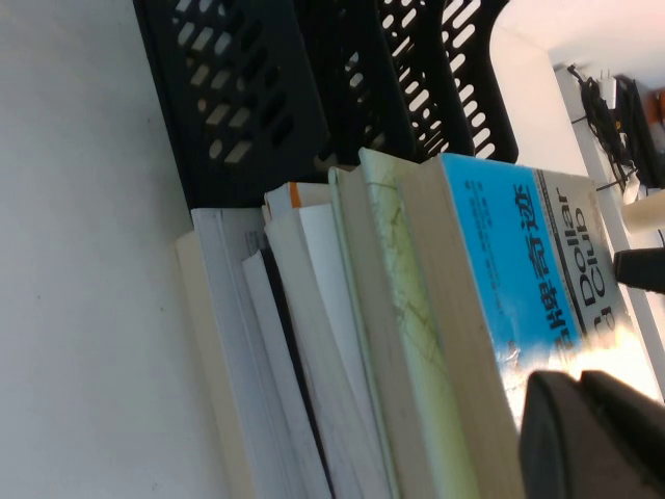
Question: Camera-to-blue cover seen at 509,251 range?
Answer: That's 31.1 cm.

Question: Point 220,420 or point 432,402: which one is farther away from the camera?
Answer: Point 220,420 is farther.

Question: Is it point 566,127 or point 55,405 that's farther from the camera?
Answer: Point 566,127, it's more distant.

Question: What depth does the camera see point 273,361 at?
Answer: Roughly 30.8 cm from the viewpoint.

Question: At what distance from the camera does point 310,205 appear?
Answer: Close to 28.7 cm.

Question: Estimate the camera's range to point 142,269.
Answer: 33.1 cm.

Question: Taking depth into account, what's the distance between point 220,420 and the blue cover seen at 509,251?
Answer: About 17.4 cm, straight-line.

